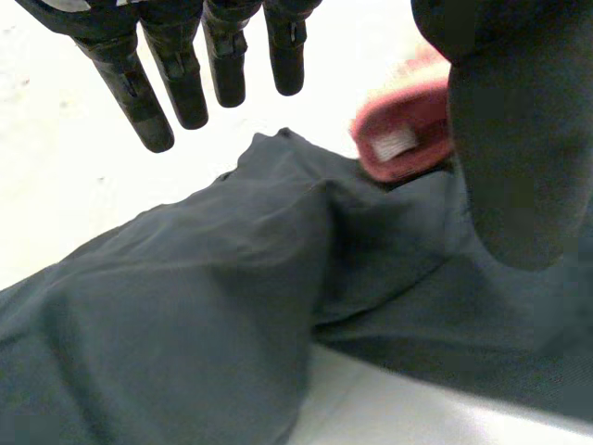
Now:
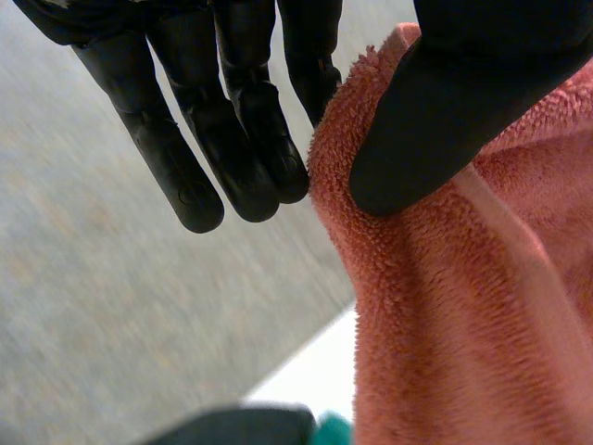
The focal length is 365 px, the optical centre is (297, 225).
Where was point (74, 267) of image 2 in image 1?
out of view
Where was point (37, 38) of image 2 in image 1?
out of view
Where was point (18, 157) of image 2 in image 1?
out of view
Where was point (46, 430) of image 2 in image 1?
out of view
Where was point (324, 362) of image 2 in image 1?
[203, 181]
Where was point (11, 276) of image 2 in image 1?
out of view
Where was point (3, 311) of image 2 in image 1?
out of view
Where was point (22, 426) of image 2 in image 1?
out of view
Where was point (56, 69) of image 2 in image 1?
out of view
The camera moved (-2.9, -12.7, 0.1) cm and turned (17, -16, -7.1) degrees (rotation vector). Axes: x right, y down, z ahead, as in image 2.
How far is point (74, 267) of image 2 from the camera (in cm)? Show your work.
Same point in image 1: out of view, so can't triangulate
Depth ≈ 59.1 cm
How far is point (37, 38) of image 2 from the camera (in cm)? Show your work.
Same point in image 1: out of view, so can't triangulate
Depth ≈ 58.3 cm
